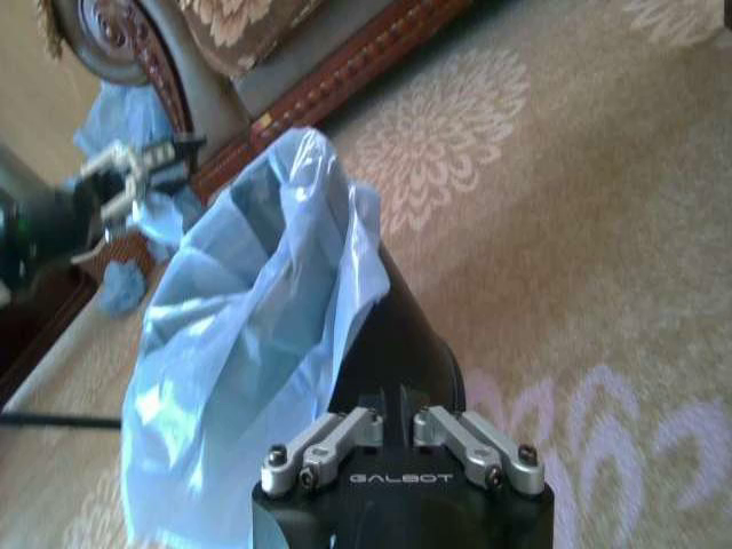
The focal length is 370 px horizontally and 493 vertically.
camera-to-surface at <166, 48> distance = 88.9 cm
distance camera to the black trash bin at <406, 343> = 38.0 cm
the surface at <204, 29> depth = 79.2 cm
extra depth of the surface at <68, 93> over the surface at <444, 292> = 149.6 cm
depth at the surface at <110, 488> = 80.1 cm
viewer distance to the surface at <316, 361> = 25.5 cm
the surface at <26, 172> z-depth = 194.9 cm
